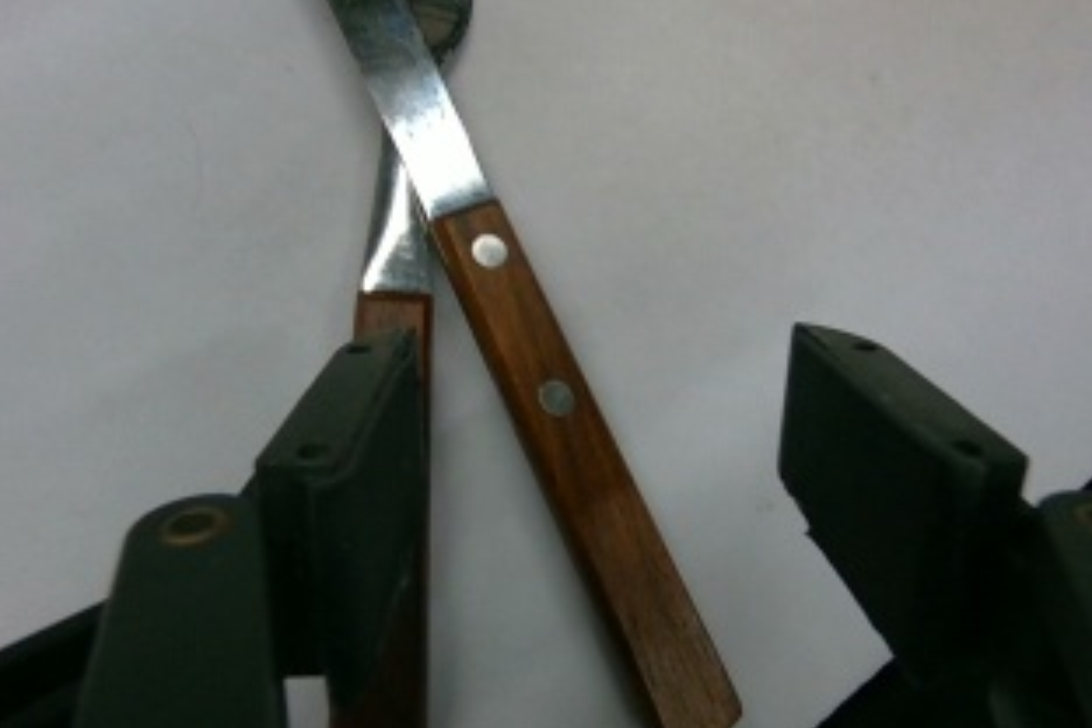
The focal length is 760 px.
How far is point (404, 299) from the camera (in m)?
0.133
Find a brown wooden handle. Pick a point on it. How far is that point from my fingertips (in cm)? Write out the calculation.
Where the fingertips would meet: pixel (610, 379), depth: about 11.4 cm
Brown wooden handle: pixel (624, 565), depth: about 12.4 cm
Ahead = object depth - fingertip depth = 12.4 - 11.4 = 1.0 cm
Right of the fingertips: about 0.3 cm
Down from the fingertips: about 3.1 cm
Distance = sqrt(ahead^2 + right^2 + down^2) = sqrt(1.0^2 + 0.3^2 + 3.1^2) = 3.3 cm
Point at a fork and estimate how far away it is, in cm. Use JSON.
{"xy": [400, 302], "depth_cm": 13.2}
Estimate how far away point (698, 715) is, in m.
0.122
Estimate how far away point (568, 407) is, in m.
0.128
